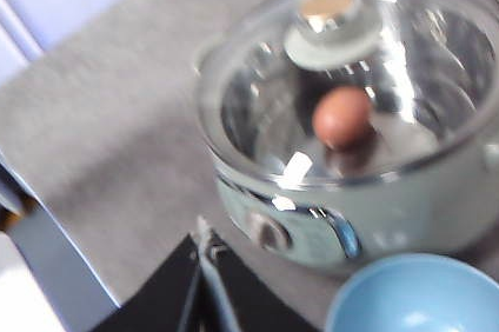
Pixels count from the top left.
best vertical move in the frame to get closer to the sky-blue plate located at <430, 323>: down
The brown egg located at <343, 115> sits, compared with the sky-blue plate located at <430, 323>, to the left in the photo.
The vertical direction in the picture that takes the sky-blue plate located at <430, 323> to the brown egg located at <343, 115> is up.
